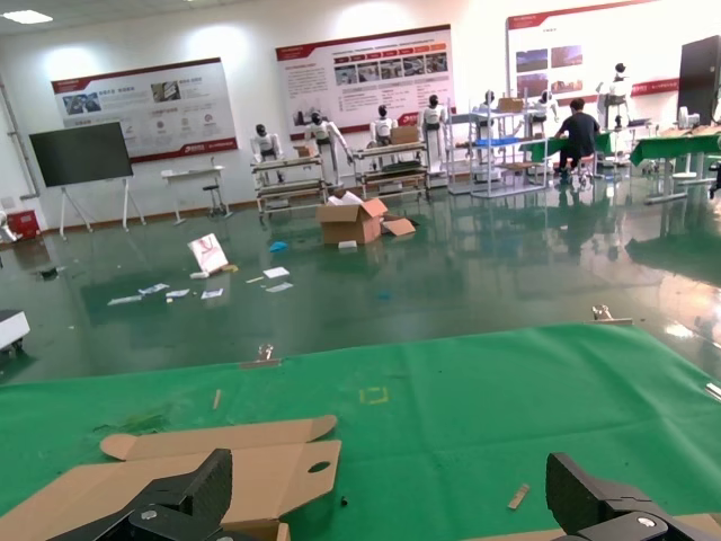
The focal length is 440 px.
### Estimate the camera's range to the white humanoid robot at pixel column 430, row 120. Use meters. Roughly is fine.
roughly 6.51 m

